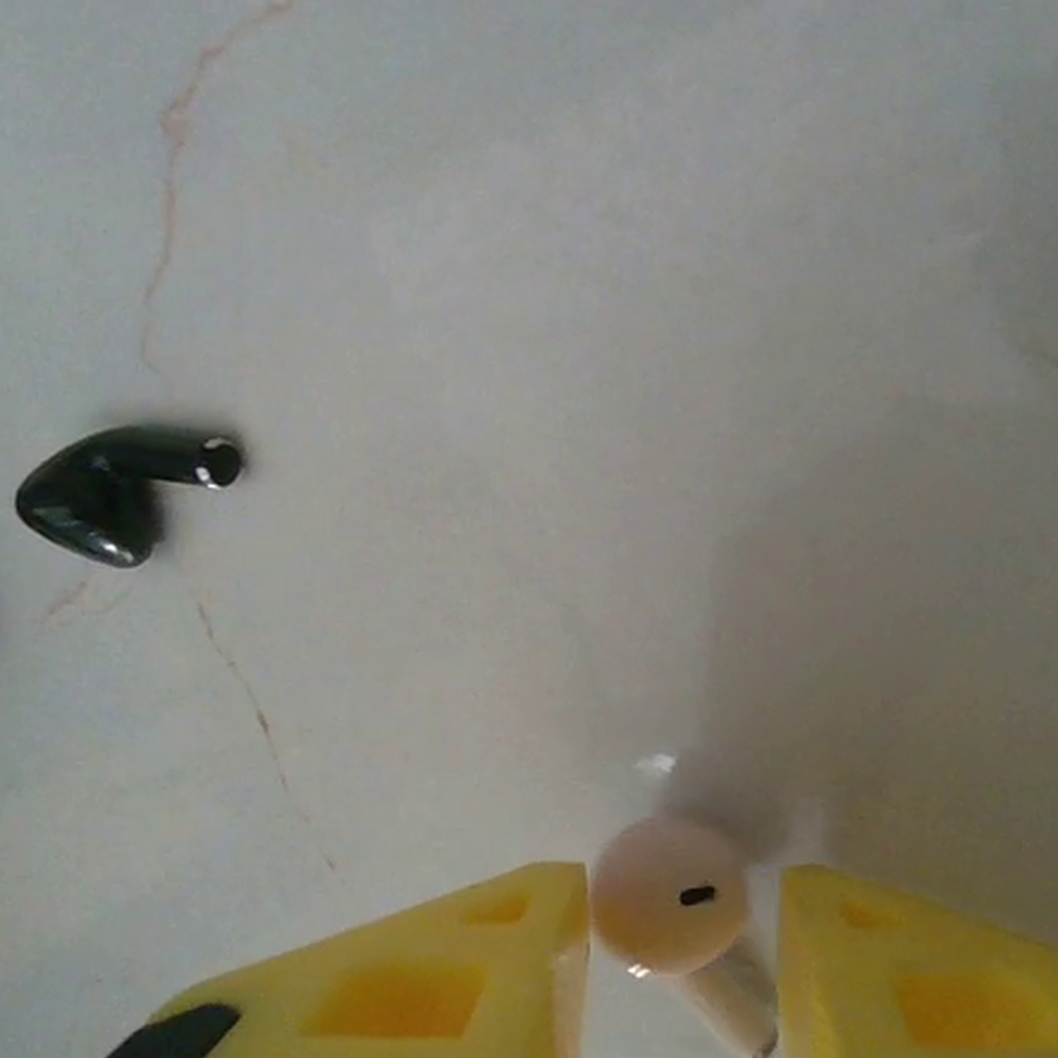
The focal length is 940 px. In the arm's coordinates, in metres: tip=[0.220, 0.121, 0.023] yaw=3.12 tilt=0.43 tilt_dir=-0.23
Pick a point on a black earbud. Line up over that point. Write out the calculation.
Black earbud: pixel (89, 500)
Going straight down, the gripper lands at: (686, 906)
Error right in the picture ≈ -0.083 m
Error up in the picture ≈ 0.031 m
Picture right, in the arm's axes = (cos(yaw), sin(yaw)) = (cos(3.12), sin(3.12)) = (-1.000, 0.022)
Picture up, in the arm's axes = (-sin(yaw), cos(yaw)) = (-0.022, -1.000)
Move = error right * picture right + error up * picture up = -0.083 * (-1.000, 0.022) + 0.031 * (-0.022, -1.000) = (0.082, -0.033) m
New position = tip + move = (0.220, 0.121) + (0.082, -0.033) = (0.302, 0.088) m
Distance to move = sqrt(0.082^2 + (-0.033)^2) = 0.088 m
Lined up before the move (within 0.02 m)? 0.088 >= 0.02, so no
